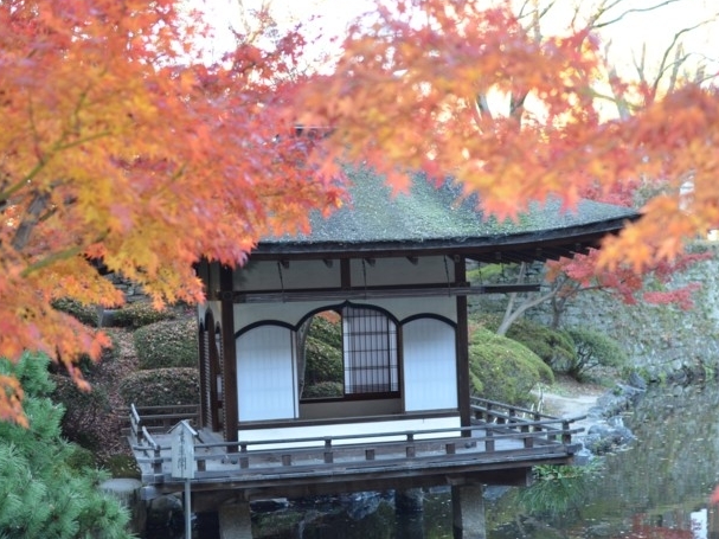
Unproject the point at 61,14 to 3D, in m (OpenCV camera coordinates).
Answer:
(-1.57, -1.34, 5.24)

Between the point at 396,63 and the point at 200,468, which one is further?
the point at 200,468

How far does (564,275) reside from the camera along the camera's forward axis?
2157 cm

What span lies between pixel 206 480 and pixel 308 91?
637 cm

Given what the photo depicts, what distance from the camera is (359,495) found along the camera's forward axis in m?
14.1

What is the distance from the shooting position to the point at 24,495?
7569 mm

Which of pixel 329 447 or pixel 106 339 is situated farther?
pixel 329 447

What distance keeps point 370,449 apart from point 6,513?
385 centimetres

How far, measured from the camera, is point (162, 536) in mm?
11734

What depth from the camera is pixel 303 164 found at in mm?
7259

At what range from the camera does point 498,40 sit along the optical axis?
395cm

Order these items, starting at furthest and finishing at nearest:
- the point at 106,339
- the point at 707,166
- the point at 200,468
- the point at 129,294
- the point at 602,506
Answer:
the point at 129,294 > the point at 602,506 > the point at 200,468 > the point at 106,339 > the point at 707,166

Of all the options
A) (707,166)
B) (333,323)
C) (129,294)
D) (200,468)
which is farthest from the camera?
(129,294)

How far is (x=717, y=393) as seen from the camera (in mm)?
24503

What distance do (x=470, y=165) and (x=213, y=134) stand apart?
170 centimetres

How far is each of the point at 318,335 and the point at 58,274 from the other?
35.9 feet

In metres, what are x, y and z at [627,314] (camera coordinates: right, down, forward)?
(7.23, 1.22, 26.75)

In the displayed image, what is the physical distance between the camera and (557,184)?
379 cm

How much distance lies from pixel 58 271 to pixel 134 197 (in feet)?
5.87

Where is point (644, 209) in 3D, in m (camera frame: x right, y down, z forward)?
(1.05, -0.22, 3.66)

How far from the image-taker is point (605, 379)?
2369cm

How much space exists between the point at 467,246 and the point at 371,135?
6.53m

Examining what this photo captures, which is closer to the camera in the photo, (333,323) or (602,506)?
(602,506)
